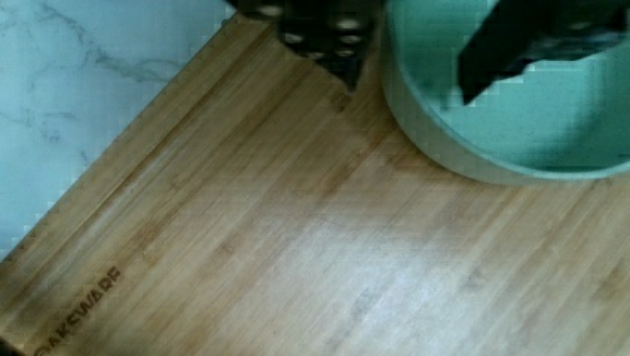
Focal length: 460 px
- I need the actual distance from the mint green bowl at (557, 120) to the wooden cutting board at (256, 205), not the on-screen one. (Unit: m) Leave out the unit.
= 0.137
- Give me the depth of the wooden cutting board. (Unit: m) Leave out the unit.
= 0.200
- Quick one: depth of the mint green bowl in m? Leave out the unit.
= 0.202
